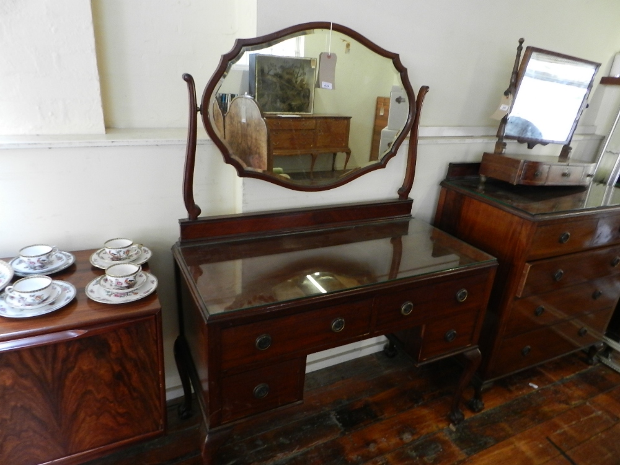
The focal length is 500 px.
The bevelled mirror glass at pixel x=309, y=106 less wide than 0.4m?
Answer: no
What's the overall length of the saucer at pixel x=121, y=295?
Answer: about 0.19m
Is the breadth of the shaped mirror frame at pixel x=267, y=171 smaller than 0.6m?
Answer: no
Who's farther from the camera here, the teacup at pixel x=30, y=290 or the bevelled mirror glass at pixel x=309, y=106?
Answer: the bevelled mirror glass
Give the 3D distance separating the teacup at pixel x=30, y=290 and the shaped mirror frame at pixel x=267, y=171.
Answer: about 0.77m
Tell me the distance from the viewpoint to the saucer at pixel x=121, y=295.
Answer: about 1.33m
